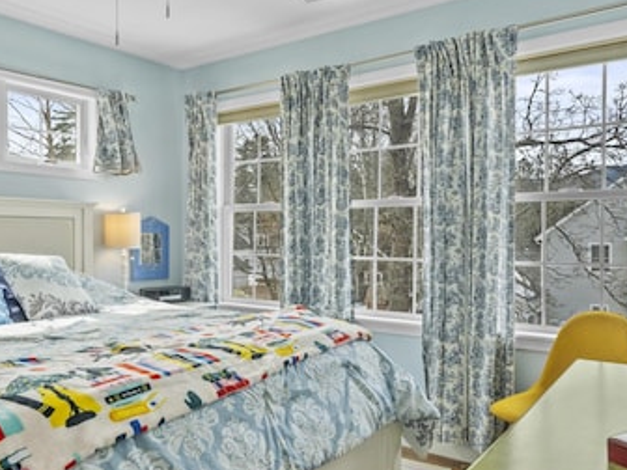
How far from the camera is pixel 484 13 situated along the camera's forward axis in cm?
338

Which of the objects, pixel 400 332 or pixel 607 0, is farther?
pixel 400 332

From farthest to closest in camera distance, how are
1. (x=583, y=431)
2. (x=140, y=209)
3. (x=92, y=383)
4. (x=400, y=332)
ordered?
1. (x=140, y=209)
2. (x=400, y=332)
3. (x=92, y=383)
4. (x=583, y=431)

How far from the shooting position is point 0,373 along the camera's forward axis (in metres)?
1.59

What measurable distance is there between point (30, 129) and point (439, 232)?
8.94 ft

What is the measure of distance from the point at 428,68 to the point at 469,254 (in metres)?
1.11

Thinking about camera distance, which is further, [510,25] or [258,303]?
[258,303]

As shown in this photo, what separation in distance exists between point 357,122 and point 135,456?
2.98 meters

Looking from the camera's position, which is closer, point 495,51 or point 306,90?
point 495,51

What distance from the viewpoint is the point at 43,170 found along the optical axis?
3794 millimetres

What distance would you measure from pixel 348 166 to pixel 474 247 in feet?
3.43

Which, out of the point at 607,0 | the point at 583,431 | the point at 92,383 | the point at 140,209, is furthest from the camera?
the point at 140,209

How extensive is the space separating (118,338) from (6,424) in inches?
39.3

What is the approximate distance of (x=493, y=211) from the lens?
3.17 meters

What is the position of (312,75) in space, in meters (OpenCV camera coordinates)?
(-0.01, -1.08, 3.95)

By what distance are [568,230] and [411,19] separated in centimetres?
158

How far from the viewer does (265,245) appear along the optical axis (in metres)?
4.53

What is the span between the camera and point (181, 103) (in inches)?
189

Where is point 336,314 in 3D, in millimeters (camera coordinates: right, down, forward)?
(148, 521, 3826)

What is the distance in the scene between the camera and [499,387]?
10.5 feet

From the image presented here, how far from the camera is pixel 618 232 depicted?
3108mm

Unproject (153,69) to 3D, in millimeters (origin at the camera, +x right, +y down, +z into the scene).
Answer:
(-1278, -1316, 4613)

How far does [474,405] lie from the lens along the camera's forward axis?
3.22 m
